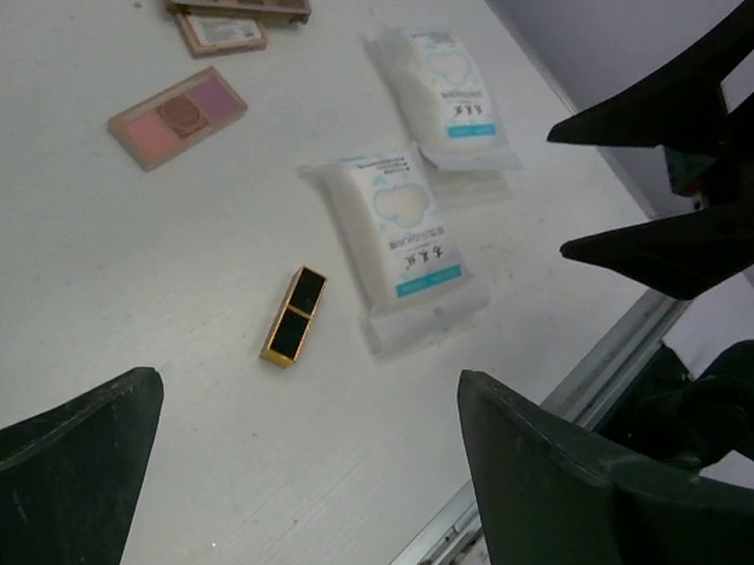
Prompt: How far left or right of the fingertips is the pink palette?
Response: 11.0 centimetres left

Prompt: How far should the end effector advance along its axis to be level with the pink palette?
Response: about 31.7 centimetres

